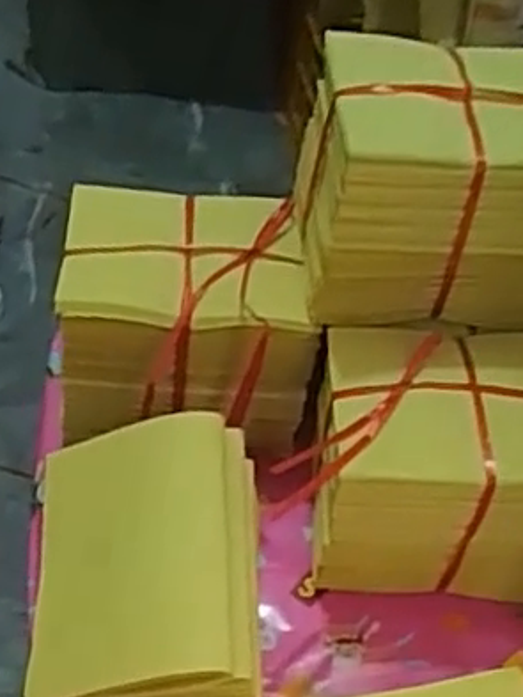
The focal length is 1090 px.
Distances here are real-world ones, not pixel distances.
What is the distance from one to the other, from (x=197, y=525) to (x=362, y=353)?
0.474 feet

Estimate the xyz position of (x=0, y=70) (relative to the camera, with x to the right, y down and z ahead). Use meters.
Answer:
(-0.547, -0.579, 2.346)

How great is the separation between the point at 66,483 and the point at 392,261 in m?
0.24

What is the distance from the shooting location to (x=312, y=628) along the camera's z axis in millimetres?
663

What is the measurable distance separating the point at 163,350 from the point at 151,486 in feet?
0.28

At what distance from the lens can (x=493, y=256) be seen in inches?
25.33

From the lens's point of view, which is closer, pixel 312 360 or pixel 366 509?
pixel 366 509

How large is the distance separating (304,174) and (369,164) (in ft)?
0.34

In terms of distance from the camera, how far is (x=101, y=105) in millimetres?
2317

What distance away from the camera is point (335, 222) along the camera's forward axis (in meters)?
0.62

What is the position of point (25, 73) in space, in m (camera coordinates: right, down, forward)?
(-0.488, -0.564, 2.314)

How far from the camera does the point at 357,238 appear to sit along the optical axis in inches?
24.77

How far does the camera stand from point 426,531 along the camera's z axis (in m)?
0.62

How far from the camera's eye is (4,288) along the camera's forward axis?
1.99 m

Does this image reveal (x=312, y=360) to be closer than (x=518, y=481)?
No

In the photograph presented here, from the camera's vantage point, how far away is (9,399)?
5.625 feet

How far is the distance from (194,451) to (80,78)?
1779 millimetres

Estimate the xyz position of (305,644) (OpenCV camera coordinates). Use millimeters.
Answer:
(27, 182, 655)

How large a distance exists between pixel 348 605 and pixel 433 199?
258 millimetres

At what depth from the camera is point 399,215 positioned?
0.61m
